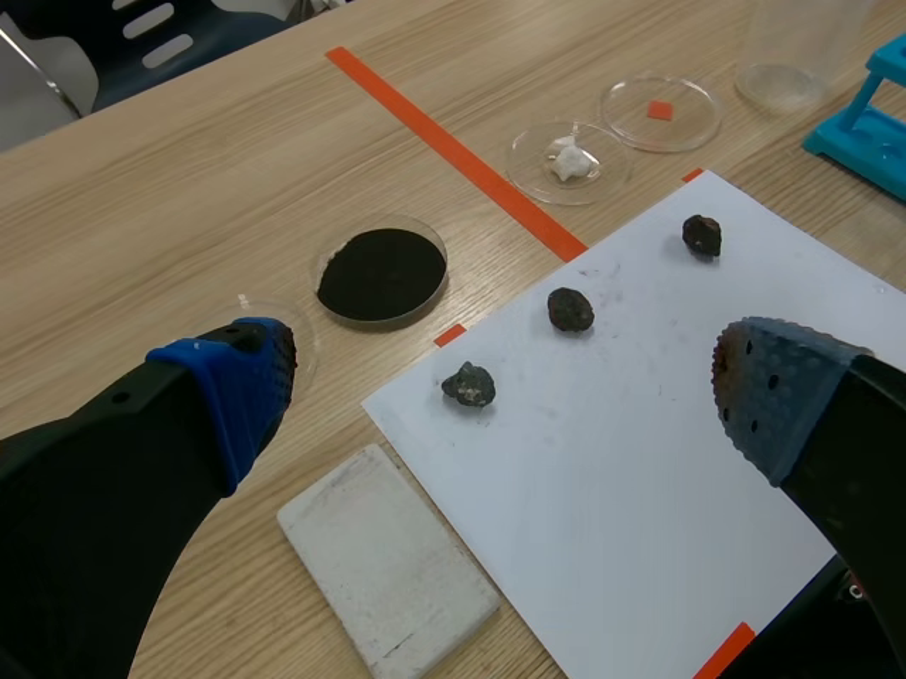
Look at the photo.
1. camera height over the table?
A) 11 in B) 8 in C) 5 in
A)
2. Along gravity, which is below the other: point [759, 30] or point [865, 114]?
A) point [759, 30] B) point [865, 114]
B)
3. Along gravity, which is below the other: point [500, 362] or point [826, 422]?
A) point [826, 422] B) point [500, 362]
B)
